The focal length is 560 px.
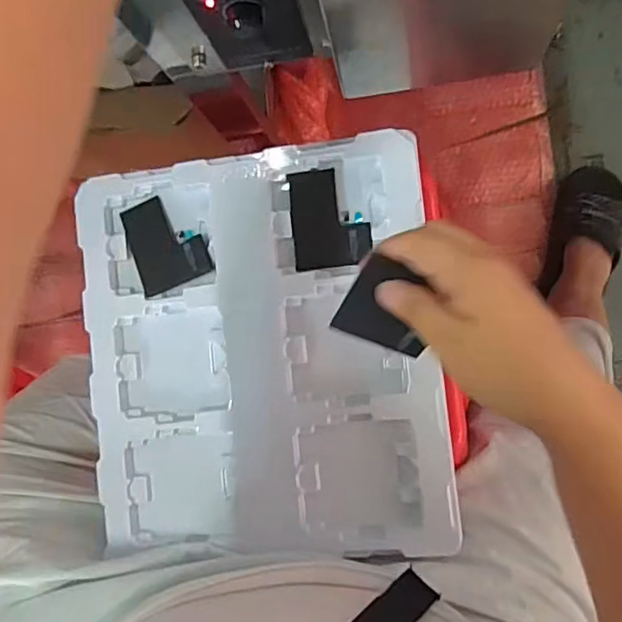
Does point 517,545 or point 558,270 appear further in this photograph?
point 558,270

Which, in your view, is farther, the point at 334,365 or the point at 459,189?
the point at 459,189

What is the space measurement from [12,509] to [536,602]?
0.419 metres

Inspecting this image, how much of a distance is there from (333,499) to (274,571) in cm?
7.6

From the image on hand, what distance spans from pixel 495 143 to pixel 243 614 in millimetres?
777

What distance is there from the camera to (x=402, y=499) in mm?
413

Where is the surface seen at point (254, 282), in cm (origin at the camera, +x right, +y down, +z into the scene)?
(-4.4, -2.2, 43.7)

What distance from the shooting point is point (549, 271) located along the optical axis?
88.1cm

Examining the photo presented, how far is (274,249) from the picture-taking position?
43.9 cm

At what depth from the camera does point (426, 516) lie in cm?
40.6

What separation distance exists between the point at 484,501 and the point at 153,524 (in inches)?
10.62

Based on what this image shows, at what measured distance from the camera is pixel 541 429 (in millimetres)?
250

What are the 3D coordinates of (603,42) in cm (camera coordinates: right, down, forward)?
(47.7, -43.8, 90.5)

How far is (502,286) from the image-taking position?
0.853 ft

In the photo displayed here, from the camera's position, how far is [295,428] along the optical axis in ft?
1.407

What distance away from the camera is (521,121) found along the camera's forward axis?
2.952ft

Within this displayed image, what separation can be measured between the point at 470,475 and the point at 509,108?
25.80 inches

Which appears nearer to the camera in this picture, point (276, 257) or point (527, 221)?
point (276, 257)

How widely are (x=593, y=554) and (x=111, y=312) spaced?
0.373 metres

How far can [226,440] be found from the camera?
0.445m

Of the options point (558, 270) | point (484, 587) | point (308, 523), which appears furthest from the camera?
point (558, 270)

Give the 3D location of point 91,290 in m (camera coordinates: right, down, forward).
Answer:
(-0.181, -0.017, 0.456)

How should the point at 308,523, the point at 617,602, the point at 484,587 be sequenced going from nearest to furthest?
the point at 617,602
the point at 484,587
the point at 308,523
